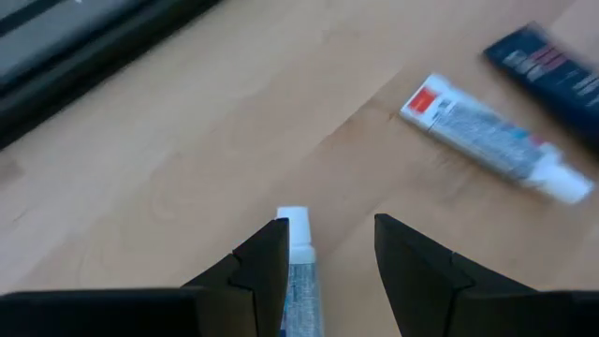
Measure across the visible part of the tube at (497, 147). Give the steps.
True size ≈ 2.6 cm
Edge pixels: (486, 165), (511, 125)
Size in pixels = √((511 - 486)² + (165 - 125)²) = 47 px
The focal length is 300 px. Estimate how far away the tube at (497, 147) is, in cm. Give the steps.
Distance = focal length × true size / size in pixels = 300 × 2.6 / 47 = 16.6 cm
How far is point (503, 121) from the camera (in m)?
0.171
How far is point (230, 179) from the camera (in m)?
0.168
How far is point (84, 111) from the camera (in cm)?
17.3
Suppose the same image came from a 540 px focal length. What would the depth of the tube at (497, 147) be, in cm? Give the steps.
Distance = focal length × true size / size in pixels = 540 × 2.6 / 47 = 29.9 cm
